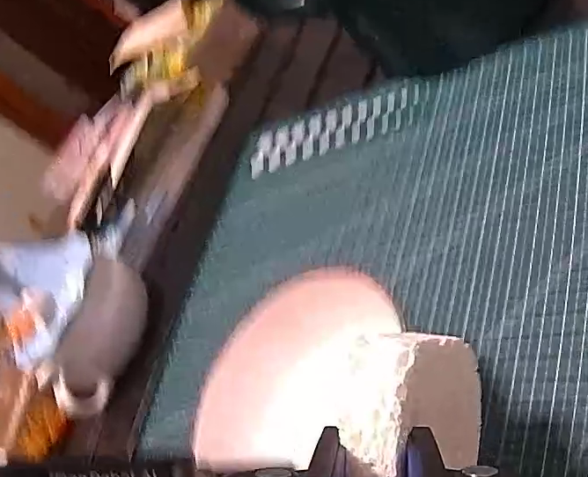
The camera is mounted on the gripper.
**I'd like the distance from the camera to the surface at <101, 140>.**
around 59.0 cm

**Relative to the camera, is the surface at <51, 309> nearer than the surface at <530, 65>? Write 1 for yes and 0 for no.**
0

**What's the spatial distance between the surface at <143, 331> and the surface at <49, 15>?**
around 247.1 cm

